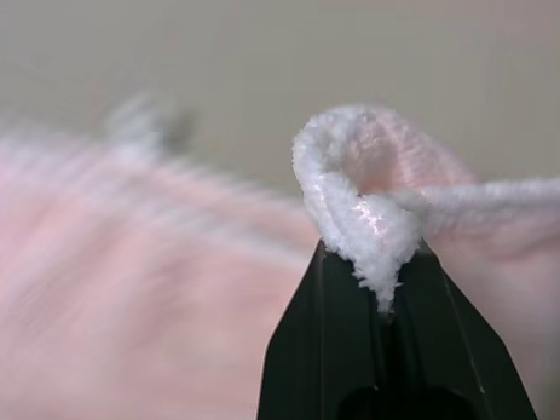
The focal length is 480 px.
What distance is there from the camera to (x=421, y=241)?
7.7cm

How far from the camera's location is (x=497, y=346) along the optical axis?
2.50 inches

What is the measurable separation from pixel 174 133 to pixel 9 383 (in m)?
0.107

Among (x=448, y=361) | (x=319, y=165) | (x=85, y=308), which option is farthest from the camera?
(x=85, y=308)

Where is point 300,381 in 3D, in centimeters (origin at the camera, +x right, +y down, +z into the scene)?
(0.3, 2.2, 6.1)

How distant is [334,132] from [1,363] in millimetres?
126

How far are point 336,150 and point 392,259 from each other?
33mm

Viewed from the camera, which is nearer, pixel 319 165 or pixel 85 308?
pixel 319 165

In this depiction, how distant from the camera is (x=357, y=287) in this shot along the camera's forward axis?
6.9cm

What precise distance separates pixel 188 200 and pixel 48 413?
0.262 feet

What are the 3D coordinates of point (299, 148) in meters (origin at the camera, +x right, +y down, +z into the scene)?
(0.004, -0.012, 0.096)

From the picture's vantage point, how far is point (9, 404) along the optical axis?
0.485 ft

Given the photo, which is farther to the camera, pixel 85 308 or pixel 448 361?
pixel 85 308

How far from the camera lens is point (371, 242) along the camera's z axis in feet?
0.239

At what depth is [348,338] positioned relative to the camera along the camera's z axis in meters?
0.063

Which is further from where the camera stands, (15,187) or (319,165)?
(15,187)

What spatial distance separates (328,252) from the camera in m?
0.076

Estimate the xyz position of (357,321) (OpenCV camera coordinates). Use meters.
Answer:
(0.011, 0.015, 0.065)

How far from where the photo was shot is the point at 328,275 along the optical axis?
71mm

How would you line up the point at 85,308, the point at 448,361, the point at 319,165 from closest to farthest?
the point at 448,361 → the point at 319,165 → the point at 85,308

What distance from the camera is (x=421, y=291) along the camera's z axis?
2.68 inches

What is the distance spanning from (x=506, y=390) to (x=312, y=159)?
0.051 meters

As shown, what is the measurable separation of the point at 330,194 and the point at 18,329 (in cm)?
12.3
